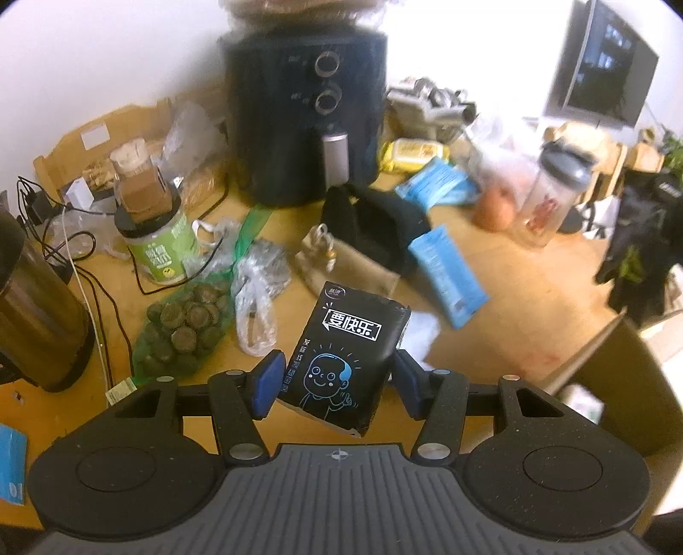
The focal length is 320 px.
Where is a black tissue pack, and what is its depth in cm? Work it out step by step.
Pixel: (345, 361)
Opposite edges: (320, 420), (365, 292)
Size in the image = √((365 - 320)² + (420 - 292)²) = 136 px
Actual size ≈ 6.5 cm
Depth = focal length × actual size / size in the image = 320 × 6.5 / 136 = 15.3 cm
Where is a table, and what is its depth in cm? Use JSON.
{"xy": [533, 308], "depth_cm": 39.5}
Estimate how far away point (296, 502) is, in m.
0.044
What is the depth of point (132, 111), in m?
0.523
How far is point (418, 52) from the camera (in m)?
0.664
